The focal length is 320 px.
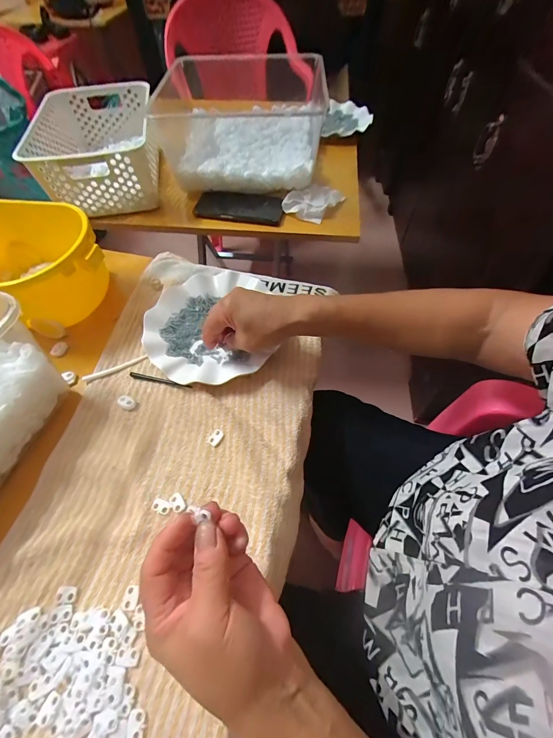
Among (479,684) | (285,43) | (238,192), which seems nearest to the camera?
(479,684)

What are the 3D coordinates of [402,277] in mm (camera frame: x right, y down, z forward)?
(537, -389, 1350)

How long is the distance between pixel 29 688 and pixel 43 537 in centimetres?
11.0

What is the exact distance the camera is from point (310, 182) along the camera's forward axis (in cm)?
60.3

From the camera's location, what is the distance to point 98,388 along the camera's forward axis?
39.9 centimetres

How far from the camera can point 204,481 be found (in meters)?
0.34

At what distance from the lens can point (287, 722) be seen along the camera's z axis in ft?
0.59

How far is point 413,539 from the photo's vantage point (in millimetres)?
301

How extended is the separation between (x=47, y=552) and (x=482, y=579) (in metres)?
0.36

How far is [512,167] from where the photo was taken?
0.67m

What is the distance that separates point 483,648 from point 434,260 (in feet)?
4.07

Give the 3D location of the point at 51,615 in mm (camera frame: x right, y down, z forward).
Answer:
(-196, 215, 277)

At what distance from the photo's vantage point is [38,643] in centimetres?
26.5

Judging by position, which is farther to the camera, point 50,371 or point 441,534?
point 50,371

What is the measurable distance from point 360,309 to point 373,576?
0.28 m

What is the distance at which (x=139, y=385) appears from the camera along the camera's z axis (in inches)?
15.75

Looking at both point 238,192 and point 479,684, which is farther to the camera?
point 238,192

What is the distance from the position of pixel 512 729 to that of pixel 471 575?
0.229 ft

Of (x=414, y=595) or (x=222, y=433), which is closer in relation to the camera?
(x=414, y=595)

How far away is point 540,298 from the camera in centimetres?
29.4

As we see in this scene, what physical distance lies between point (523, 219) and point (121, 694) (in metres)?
1.18

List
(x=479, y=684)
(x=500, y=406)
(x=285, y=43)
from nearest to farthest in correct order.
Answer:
1. (x=479, y=684)
2. (x=500, y=406)
3. (x=285, y=43)

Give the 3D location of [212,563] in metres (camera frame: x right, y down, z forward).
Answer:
(-0.039, 0.120, 0.196)
